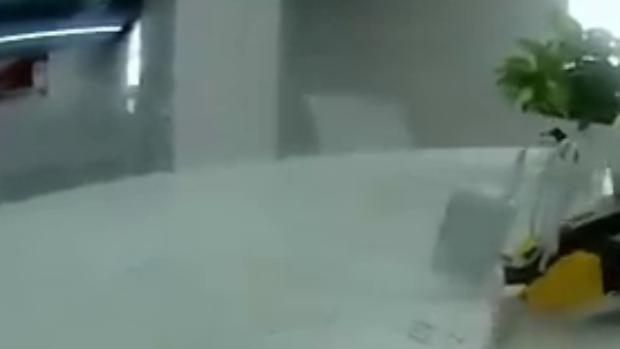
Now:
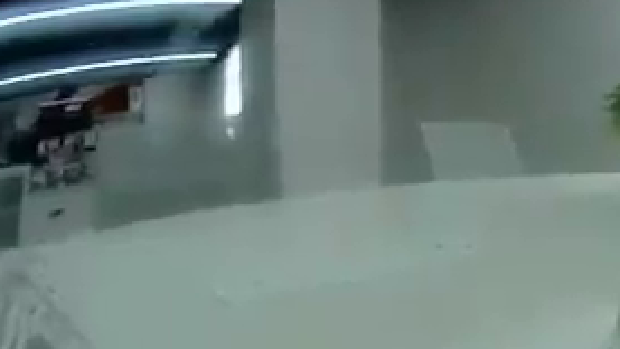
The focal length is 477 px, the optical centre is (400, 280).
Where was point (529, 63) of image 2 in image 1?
[430, 40]
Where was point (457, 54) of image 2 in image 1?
[359, 30]
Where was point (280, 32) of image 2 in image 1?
[182, 5]
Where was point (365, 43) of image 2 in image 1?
[267, 17]
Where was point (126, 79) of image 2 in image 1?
[30, 53]
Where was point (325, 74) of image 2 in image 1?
[225, 48]
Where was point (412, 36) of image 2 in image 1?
[315, 11]
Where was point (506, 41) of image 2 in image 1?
[409, 17]
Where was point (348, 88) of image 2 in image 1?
[246, 62]
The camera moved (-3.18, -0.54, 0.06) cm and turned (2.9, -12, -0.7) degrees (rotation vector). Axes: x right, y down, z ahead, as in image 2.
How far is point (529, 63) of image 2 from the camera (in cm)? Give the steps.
Match in image 1: (430, 40)
Lens distortion: too large to triangulate
Depth ≈ 252.3 cm
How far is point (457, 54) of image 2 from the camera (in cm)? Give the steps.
Match in image 1: (359, 30)
Lens distortion: too large to triangulate
Depth ≈ 289.3 cm
